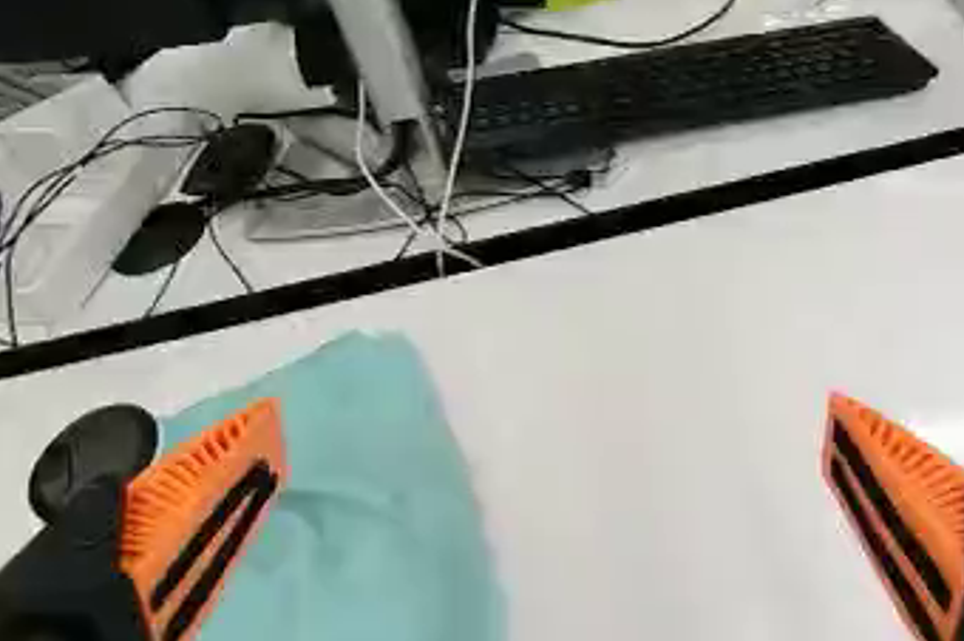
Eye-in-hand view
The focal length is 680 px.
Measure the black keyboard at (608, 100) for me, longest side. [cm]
40.4 centimetres
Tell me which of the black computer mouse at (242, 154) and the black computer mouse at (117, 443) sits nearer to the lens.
the black computer mouse at (117, 443)
